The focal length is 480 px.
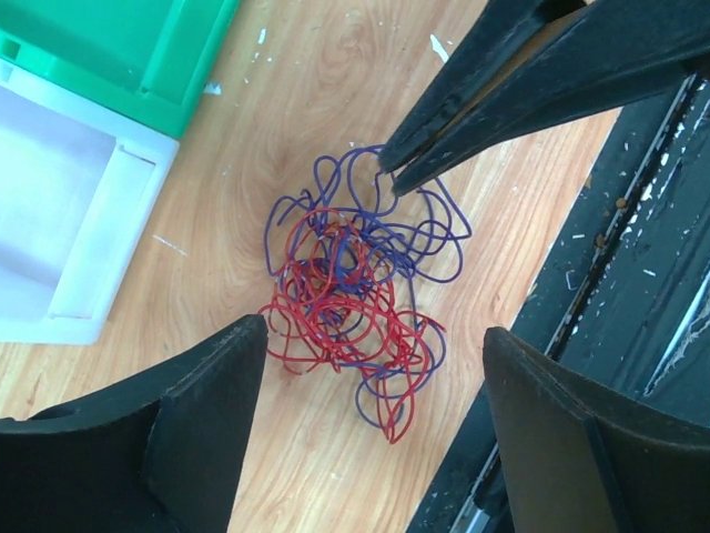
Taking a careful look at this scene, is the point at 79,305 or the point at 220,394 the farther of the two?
the point at 79,305

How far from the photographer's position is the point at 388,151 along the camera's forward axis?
4.27 inches

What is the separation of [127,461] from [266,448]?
253 millimetres

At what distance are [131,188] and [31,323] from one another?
0.082m

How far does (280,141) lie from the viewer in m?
0.283

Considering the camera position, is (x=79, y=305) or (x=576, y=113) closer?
(x=576, y=113)

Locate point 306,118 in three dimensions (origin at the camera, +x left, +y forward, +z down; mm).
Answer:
(28, 282, -87)

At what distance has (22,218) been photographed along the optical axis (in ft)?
0.932

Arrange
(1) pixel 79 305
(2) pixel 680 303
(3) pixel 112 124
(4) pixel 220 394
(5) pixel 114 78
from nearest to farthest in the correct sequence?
(4) pixel 220 394 → (3) pixel 112 124 → (1) pixel 79 305 → (5) pixel 114 78 → (2) pixel 680 303

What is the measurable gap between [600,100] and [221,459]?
12.5 centimetres

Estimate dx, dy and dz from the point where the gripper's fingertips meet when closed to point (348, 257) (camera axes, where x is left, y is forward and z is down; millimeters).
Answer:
(9, 141, -26)

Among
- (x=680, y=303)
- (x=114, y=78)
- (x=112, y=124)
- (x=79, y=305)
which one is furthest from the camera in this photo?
(x=680, y=303)

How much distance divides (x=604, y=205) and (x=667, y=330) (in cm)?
9.0

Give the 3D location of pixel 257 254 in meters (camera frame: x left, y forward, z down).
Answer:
(0.058, 0.291, -0.007)

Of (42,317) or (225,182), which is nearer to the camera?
(42,317)

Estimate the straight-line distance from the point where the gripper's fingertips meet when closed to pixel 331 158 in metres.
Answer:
0.161

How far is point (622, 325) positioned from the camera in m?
0.301

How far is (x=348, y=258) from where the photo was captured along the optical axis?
290 millimetres

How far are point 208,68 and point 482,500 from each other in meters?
0.314

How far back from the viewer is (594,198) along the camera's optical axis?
310 millimetres

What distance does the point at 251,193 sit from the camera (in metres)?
0.287

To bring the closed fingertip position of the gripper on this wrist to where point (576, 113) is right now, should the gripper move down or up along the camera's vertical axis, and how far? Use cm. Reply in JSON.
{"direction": "up", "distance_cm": 5.8}

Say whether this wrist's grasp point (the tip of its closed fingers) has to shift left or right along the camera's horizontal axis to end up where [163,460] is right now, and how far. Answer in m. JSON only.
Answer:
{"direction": "left", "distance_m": 0.038}

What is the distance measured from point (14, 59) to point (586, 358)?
33.9 cm

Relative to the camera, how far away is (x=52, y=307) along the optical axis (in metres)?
0.245

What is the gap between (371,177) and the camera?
0.287 m

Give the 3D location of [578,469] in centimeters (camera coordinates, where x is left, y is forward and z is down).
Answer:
(-3.6, 7.5, 3.3)
